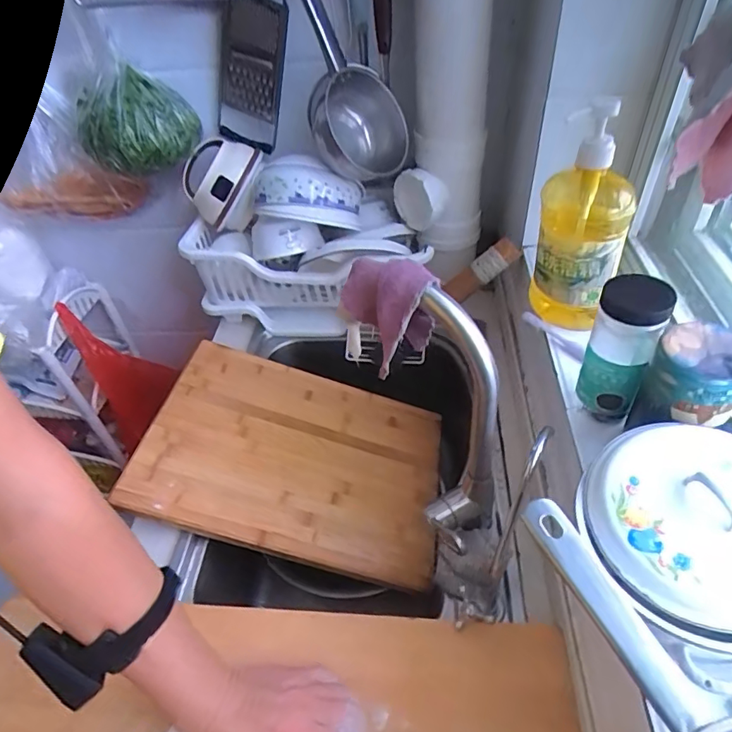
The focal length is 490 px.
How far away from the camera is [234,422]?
0.78m

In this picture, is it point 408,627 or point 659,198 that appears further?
point 659,198

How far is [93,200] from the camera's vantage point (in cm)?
100.8

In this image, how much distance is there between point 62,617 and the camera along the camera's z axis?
36.7 cm

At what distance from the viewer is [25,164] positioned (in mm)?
956

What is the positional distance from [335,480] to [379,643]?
0.906 feet

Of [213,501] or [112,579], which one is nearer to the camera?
[112,579]

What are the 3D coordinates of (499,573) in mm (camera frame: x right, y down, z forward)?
(148, 230, 548)

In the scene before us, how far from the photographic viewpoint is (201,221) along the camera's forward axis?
93.3 cm

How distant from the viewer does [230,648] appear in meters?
0.53

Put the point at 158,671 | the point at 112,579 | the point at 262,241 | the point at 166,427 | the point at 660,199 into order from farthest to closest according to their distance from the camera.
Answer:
the point at 262,241, the point at 166,427, the point at 660,199, the point at 158,671, the point at 112,579

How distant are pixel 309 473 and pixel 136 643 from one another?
0.39 m

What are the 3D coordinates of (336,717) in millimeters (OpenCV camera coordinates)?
(-26, 308, 433)

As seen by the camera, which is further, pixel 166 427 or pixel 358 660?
pixel 166 427

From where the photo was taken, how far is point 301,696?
447 millimetres

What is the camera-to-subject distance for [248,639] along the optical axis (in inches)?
21.21

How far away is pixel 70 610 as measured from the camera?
0.36 metres

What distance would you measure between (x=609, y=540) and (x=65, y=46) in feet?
3.63

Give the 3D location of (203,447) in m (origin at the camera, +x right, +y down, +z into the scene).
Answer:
(-0.240, 0.120, 0.728)

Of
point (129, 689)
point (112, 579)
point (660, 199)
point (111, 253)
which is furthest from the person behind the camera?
point (111, 253)

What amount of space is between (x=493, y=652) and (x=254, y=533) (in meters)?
0.33

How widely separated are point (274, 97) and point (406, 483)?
0.72 metres

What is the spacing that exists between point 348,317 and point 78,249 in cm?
97.9
